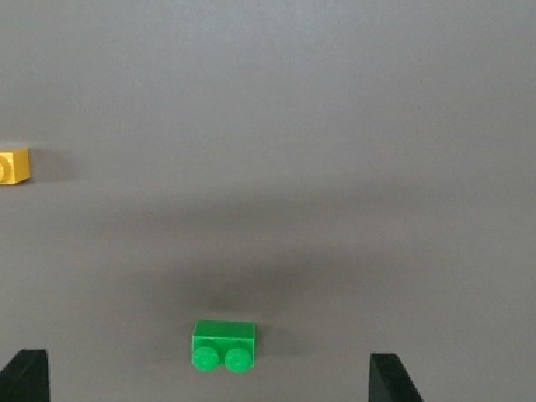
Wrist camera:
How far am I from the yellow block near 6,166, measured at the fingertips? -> 41.4 centimetres.
